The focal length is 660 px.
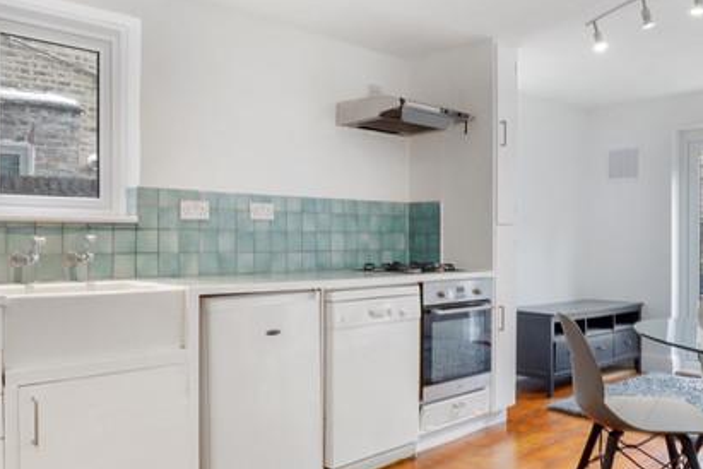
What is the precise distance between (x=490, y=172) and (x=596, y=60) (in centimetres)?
137

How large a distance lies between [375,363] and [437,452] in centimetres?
73

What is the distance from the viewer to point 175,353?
7.88 feet

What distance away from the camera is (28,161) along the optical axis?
8.92ft

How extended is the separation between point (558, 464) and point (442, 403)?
639mm

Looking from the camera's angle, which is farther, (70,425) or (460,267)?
(460,267)

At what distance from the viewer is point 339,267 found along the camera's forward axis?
3.94 metres

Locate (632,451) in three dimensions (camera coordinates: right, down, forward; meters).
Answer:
(1.46, 1.15, 3.58)

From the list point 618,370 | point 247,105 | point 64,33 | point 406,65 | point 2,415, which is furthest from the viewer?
point 618,370

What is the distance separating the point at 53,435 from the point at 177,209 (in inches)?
53.4

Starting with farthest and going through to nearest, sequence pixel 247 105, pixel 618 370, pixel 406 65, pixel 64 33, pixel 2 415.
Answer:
pixel 618 370 → pixel 406 65 → pixel 247 105 → pixel 64 33 → pixel 2 415

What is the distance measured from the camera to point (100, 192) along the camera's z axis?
294 centimetres

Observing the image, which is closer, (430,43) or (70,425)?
(70,425)

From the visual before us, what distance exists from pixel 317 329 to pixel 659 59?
320cm

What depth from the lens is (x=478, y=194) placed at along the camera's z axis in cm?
400

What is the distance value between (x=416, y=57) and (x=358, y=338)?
6.96 feet

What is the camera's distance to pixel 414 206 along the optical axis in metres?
4.37

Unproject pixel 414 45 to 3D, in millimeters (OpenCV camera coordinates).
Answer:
(362, -1156, 4123)

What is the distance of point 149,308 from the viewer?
2.34m

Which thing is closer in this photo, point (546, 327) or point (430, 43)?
point (430, 43)

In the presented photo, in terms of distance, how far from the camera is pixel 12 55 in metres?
2.70

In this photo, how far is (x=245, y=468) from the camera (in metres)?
2.60

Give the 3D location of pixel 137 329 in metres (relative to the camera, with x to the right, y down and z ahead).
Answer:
(-0.78, 0.34, 2.31)
